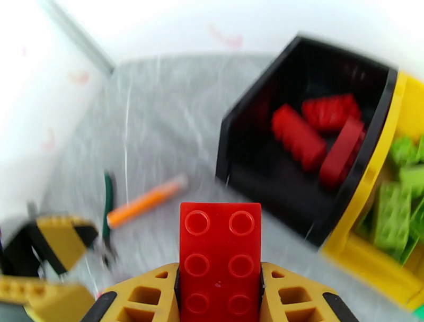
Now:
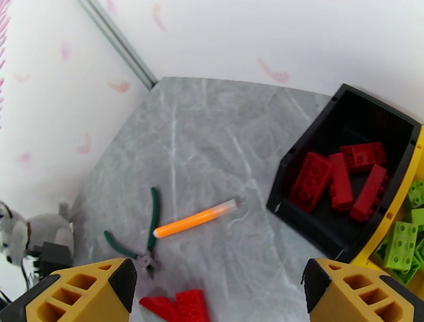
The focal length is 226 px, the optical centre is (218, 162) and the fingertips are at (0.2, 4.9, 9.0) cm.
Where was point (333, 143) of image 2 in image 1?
[295, 101]
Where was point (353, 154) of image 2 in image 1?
[319, 109]
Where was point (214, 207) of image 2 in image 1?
[164, 184]
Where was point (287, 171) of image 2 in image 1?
[231, 132]
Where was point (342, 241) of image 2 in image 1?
[311, 212]
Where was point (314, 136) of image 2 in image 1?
[262, 90]
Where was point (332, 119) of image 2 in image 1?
[287, 71]
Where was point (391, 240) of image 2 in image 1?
[377, 210]
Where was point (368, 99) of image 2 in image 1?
[328, 45]
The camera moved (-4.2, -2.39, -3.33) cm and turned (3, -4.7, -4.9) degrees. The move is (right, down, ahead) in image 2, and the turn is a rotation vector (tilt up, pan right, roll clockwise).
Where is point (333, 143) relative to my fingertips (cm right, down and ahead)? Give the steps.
In image 1: (295, 101)
Lens distortion: small
Corrected for the turn = (295, 101) rotated by (-3, 4.7, 4.9) degrees = (320, 119)
Parallax in y = 119 - 143 = -24 px
Pixels from centre = 119 - 162 = -43 px
Depth = (focal length * move down - pixels from centre * move ahead) / parallax = (226 * (-2.39) - (-43) * (-3.33)) / (-24) = (-540.14 - 143.19) / (-24) = -683.33 / (-24) = 28.5 cm
Right of the camera: about 16.3 cm
Down from the camera: about -2.7 cm
From the fingertips = (right, down, depth) - fingertips = (16.3, -2.7, 28.5) - (0.2, 4.9, 9.0) = (16.1, -7.6, 19.5) cm
Is that point where the fingertips would close? no
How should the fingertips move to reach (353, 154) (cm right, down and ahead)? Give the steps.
In image 1: (319, 109)
Lens distortion: too large to triangulate
Depth: about 24.4 cm
Right of the camera: about 17.1 cm
Down from the camera: about -1.0 cm
From the fingertips = (right, down, depth) - fingertips = (17.1, -1.0, 24.4) - (0.2, 4.9, 9.0) = (16.9, -5.9, 15.4) cm
Is that point where the fingertips would close? no
